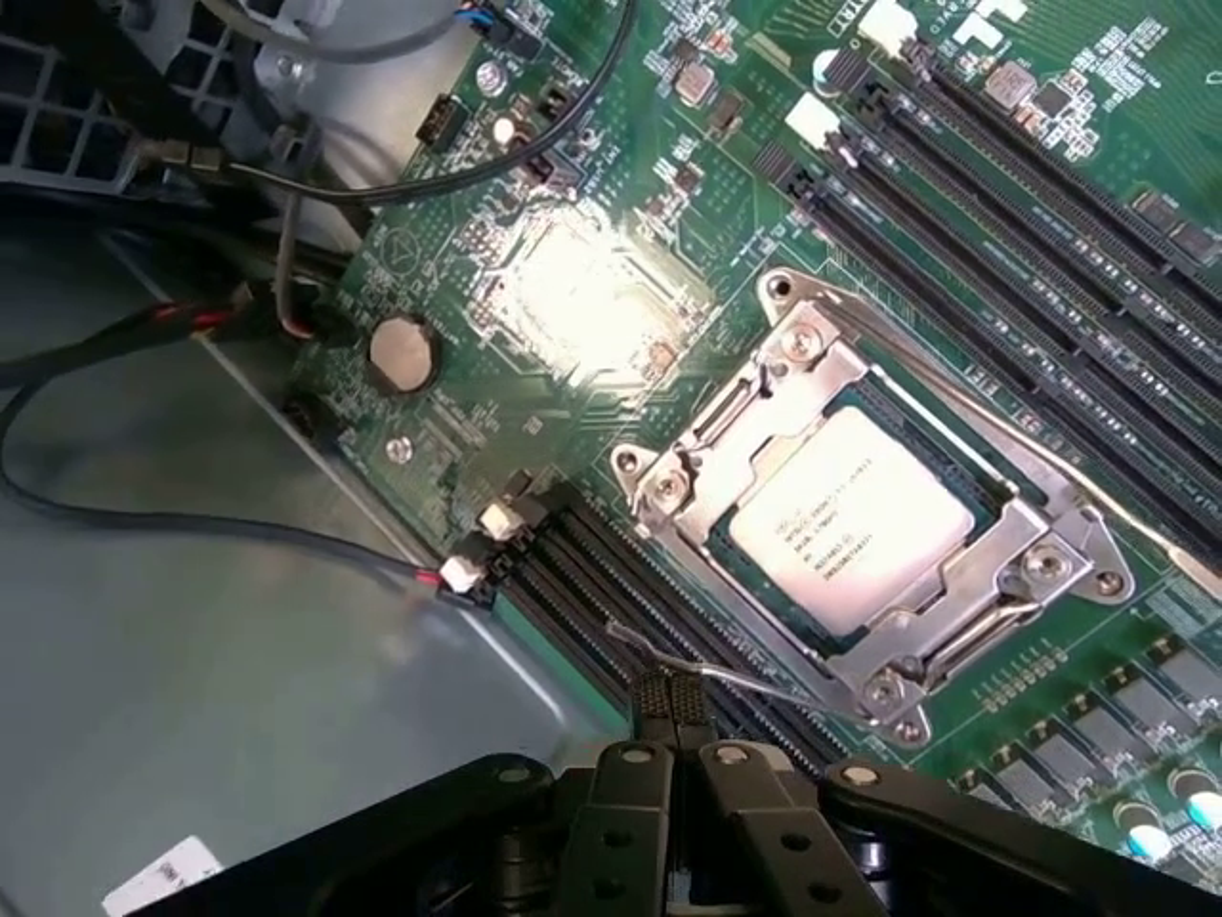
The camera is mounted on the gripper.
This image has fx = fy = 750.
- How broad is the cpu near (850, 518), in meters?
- 0.042 metres
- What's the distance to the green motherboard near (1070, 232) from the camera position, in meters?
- 0.145 metres
